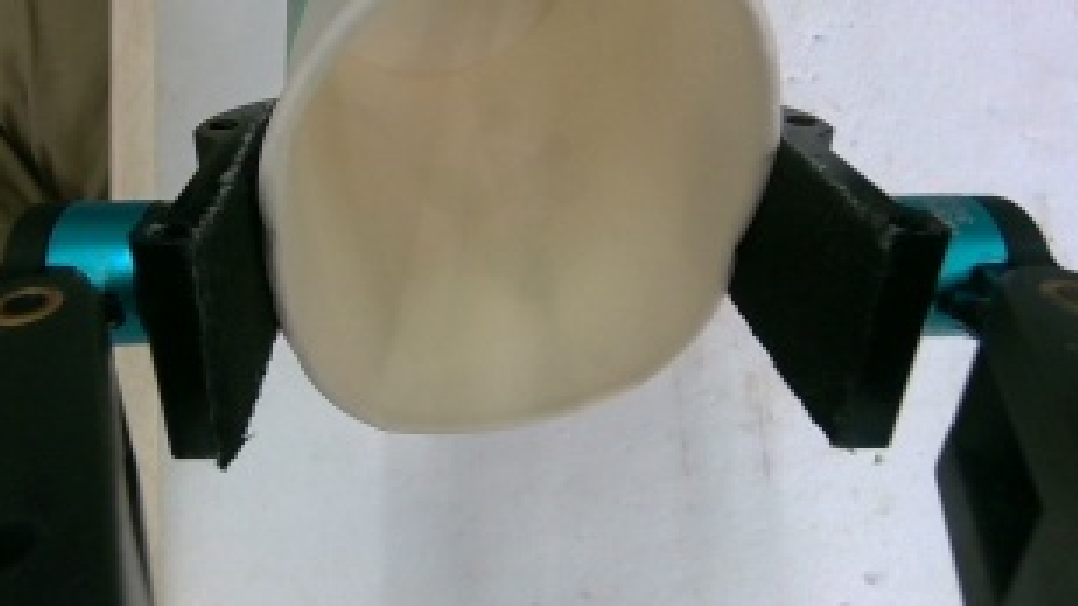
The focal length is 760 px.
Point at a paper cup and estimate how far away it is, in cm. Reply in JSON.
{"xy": [523, 131], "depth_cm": 12.3}
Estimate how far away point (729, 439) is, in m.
0.212
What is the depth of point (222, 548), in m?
0.198
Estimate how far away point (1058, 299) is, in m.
0.063
